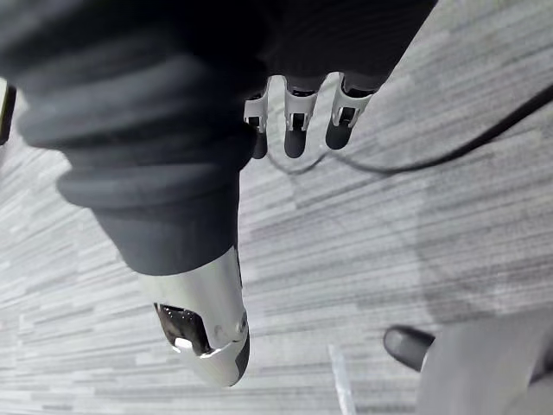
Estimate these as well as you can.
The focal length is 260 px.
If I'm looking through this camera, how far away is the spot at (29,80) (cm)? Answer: about 4.4 centimetres
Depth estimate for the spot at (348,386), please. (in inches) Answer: about 20.8 inches
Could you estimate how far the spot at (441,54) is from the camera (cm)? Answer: about 56.4 centimetres
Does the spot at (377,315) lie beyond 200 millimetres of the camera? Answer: yes
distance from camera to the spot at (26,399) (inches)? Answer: about 42.5 inches
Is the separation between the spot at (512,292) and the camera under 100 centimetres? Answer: yes
